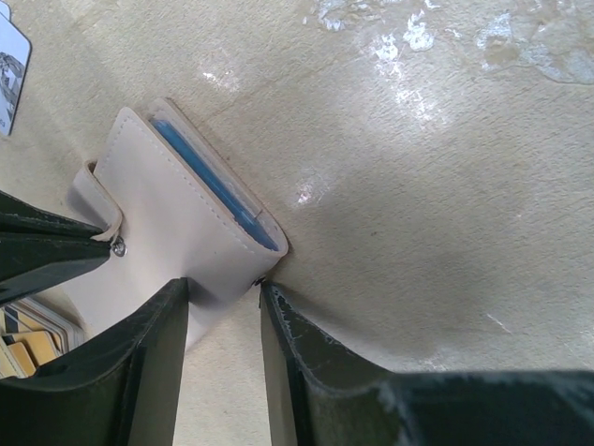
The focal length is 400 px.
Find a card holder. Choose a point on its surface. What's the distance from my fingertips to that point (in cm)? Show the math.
Where the fingertips would meet: pixel (223, 290), depth ~ 14.8 cm
Card holder: pixel (141, 193), depth ~ 14.9 cm
Ahead = object depth - fingertip depth = 14.9 - 14.8 = 0.1 cm
Right of the fingertips ~ -3.1 cm
Down from the fingertips ~ -3.6 cm
Total distance = sqrt(ahead**2 + right**2 + down**2) = sqrt(0.1**2 + (-3.1)**2 + (-3.6)**2) = 4.8 cm
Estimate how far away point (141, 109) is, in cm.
15.8
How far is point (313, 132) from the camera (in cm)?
12.6
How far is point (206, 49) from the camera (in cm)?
13.7
